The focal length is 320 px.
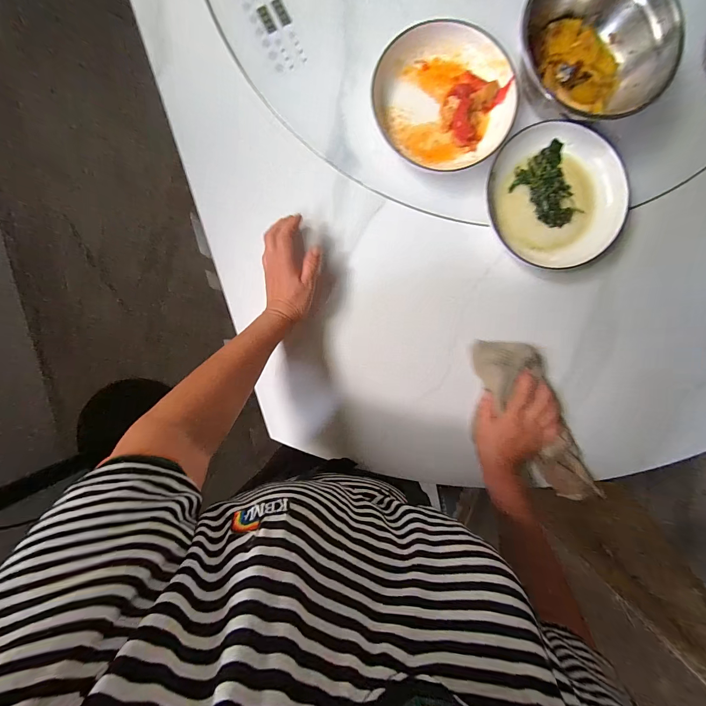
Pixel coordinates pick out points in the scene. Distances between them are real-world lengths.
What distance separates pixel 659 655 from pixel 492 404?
44.4 centimetres

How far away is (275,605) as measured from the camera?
0.536 ft

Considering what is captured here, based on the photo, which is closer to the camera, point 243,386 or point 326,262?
point 243,386

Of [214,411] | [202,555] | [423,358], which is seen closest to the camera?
[202,555]

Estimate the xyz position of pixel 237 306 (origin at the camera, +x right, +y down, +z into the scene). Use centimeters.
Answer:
(-17.5, -6.9, 48.3)

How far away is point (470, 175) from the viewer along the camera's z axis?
44.4cm

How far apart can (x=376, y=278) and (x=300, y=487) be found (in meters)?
0.334

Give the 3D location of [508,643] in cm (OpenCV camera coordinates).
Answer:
(9.2, 17.2, 19.0)

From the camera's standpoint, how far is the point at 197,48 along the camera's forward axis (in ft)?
1.553

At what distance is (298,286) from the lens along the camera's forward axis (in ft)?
1.362

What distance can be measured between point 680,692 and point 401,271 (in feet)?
2.341

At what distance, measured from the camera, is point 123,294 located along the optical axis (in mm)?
580

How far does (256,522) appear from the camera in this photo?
8.05 inches

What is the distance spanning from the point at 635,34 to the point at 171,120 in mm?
678

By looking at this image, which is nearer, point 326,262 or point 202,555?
point 202,555

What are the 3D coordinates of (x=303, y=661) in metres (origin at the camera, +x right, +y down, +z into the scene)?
(-0.023, 0.144, 0.150)

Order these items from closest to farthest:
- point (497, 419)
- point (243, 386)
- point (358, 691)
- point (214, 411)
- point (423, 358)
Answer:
point (358, 691) → point (214, 411) → point (243, 386) → point (497, 419) → point (423, 358)

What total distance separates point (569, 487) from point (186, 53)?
0.864m

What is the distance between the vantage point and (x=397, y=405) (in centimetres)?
49.5

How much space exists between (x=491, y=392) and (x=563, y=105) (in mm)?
428

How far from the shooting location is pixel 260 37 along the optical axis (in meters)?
0.480

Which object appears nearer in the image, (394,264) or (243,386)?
(243,386)

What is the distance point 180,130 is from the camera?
0.465m
